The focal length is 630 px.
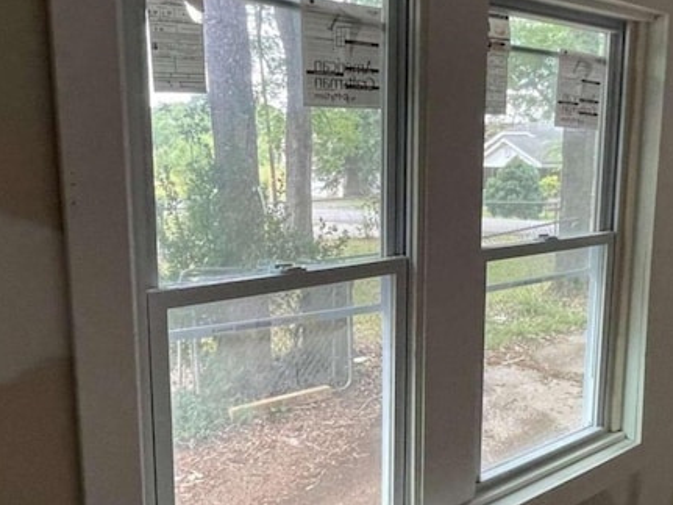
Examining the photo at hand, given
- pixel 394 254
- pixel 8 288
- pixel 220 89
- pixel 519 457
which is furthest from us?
pixel 519 457

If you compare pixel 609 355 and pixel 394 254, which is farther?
pixel 609 355

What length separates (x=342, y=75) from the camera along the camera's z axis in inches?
57.1

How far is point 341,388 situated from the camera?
62.4 inches

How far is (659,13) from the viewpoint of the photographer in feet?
6.55

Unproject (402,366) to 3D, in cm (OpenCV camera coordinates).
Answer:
(17, 30, 165)

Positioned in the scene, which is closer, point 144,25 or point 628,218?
point 144,25

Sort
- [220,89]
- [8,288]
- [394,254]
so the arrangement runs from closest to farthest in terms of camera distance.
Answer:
[8,288] → [220,89] → [394,254]

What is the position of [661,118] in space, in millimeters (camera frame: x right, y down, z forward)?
(1094, -452, 2066)

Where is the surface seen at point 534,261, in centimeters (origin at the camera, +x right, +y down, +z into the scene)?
(63, 3, 196)

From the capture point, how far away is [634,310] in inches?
85.9

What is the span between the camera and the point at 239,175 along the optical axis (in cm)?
136

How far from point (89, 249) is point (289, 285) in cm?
46

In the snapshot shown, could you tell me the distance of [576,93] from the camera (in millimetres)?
1969

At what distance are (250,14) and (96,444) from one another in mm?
894

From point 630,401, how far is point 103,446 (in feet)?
6.08

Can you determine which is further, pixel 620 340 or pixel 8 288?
pixel 620 340

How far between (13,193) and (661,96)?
6.39ft

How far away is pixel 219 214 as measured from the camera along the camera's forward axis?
52.6 inches

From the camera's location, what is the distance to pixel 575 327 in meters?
2.16

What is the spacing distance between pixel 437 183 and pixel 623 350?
115 centimetres

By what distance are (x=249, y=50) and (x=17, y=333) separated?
2.33 ft

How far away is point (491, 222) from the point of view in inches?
71.4
